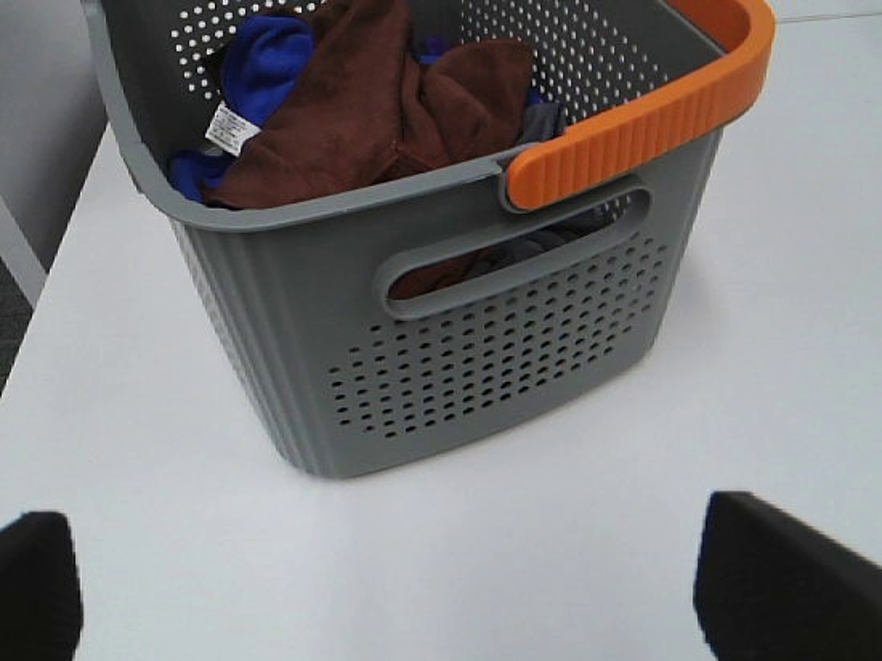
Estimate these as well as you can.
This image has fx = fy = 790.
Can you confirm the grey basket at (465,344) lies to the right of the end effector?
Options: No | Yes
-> Yes
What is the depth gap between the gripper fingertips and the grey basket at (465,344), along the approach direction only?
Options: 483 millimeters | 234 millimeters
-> 234 millimeters
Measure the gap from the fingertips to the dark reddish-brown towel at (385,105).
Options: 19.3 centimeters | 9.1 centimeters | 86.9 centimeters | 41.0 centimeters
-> 41.0 centimeters
